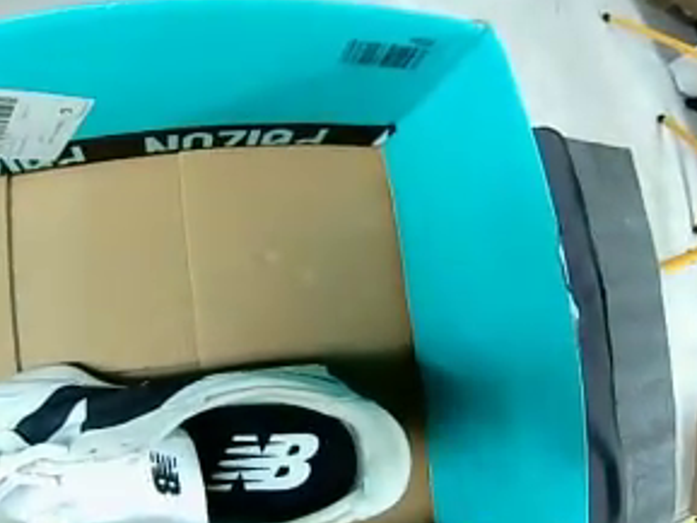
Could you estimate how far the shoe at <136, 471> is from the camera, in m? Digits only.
0.191

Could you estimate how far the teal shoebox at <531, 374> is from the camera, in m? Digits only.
0.220

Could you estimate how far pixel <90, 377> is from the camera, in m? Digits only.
0.255

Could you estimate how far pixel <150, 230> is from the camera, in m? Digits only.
0.300

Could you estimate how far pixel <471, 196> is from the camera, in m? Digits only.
0.258

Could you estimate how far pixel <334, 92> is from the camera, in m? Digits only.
0.275

